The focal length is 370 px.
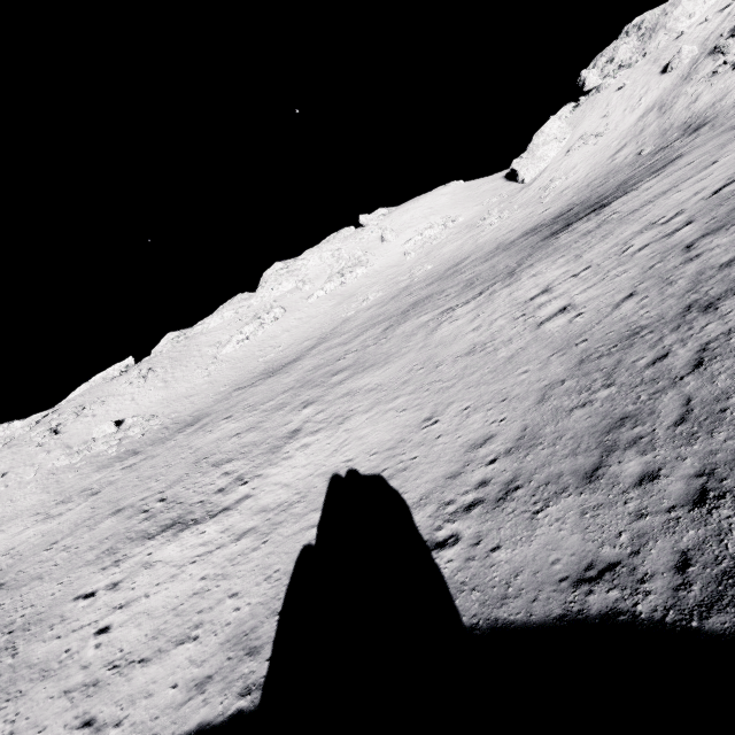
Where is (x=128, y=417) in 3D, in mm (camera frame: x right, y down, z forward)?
(-28384, 5922, 43562)

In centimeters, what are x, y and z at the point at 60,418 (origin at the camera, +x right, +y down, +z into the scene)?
(-4062, 676, 4859)

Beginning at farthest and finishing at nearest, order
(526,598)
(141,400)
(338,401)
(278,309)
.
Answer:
(278,309) > (141,400) > (338,401) > (526,598)

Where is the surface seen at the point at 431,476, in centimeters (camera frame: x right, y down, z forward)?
(217, 370, 1253)

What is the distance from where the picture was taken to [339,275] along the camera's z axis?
62562 mm

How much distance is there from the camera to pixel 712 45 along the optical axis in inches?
1662

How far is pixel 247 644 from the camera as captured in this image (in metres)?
10.3

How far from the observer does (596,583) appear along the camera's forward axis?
21.7 ft

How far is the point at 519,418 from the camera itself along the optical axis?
40.2ft

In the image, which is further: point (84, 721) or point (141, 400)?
point (141, 400)

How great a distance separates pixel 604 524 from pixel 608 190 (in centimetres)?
3650

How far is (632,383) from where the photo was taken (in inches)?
400

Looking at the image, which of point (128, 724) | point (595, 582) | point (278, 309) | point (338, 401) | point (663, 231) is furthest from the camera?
point (278, 309)

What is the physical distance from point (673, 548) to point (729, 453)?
228cm

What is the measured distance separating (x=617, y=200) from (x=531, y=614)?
28.2 meters

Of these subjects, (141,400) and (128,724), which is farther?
(141,400)

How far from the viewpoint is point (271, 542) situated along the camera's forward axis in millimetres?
14305

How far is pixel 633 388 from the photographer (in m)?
9.98

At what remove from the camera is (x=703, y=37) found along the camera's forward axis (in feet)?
146

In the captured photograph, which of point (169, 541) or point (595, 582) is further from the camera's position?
point (169, 541)

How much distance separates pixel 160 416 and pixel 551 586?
45.0 meters

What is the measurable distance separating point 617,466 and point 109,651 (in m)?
17.1

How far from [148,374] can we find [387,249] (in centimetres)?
4295
